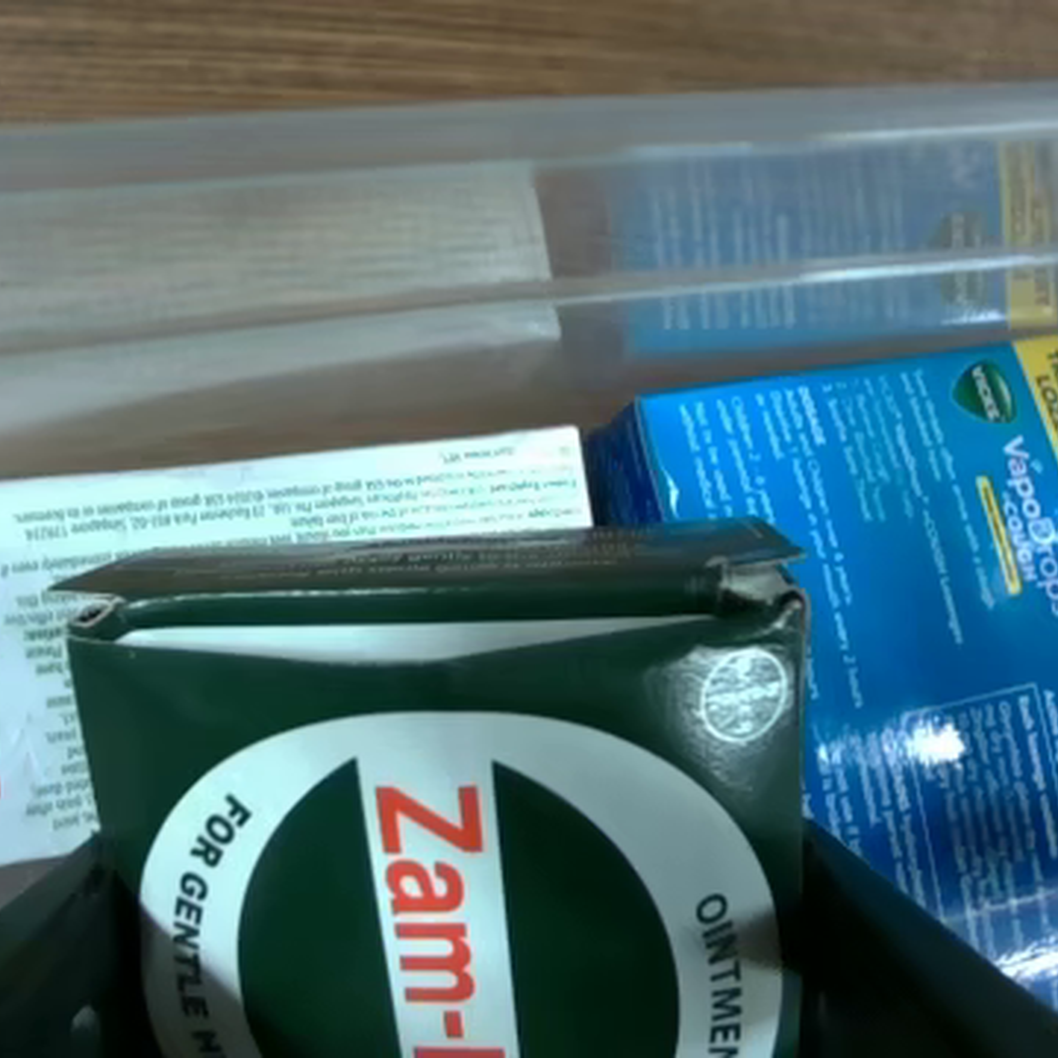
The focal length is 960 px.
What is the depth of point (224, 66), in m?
0.170
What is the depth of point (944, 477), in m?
0.149
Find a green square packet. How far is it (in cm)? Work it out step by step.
Location: (448, 739)
Endpoints: (97, 803), (796, 786)
Size in the image = sqrt((796 - 97)^2 + (803 - 786)^2) = 699 px
Real size ≈ 5.3 cm
Depth = focal length * real size / size in the image = 960 * 5.3 / 699 = 7.3 cm
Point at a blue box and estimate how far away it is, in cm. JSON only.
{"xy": [988, 768], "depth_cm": 14.4}
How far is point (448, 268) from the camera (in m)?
0.175
